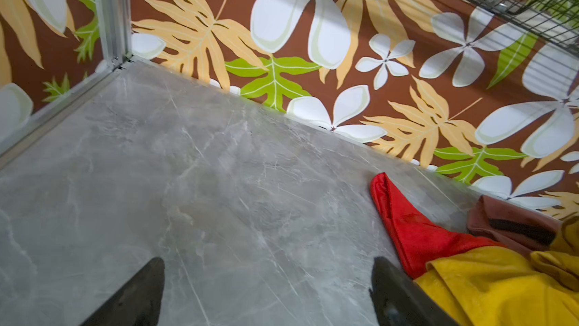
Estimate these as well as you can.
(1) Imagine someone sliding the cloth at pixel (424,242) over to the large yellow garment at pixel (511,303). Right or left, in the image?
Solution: right
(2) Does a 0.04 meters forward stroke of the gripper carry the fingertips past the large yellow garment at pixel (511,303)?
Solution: no
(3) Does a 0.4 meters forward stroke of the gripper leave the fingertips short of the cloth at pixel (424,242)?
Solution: no
